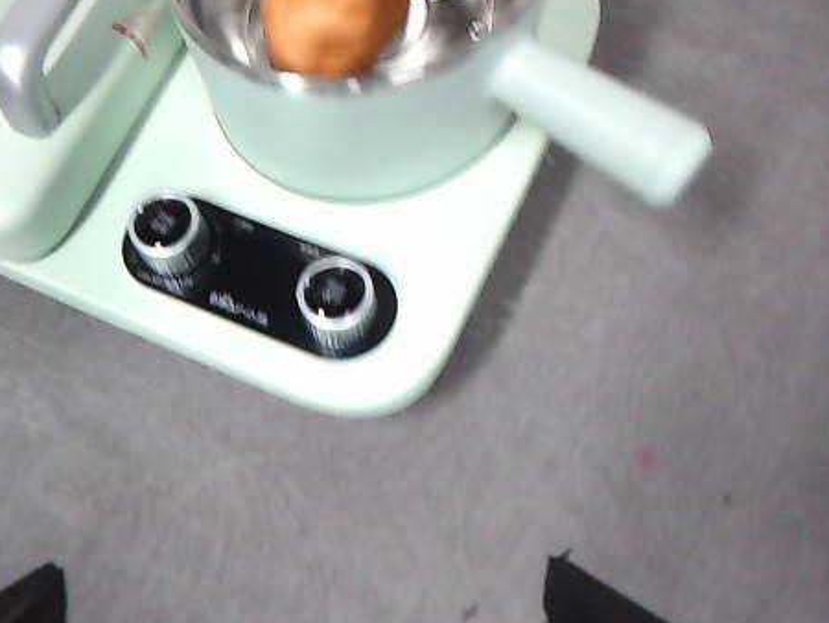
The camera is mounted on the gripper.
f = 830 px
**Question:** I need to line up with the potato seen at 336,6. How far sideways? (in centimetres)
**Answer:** Right: 1.2cm.

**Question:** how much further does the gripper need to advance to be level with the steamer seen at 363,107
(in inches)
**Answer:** 9.0in.

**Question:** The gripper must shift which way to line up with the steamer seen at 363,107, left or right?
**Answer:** Right.

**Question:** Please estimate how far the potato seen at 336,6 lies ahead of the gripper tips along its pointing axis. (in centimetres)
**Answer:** 25.1cm.

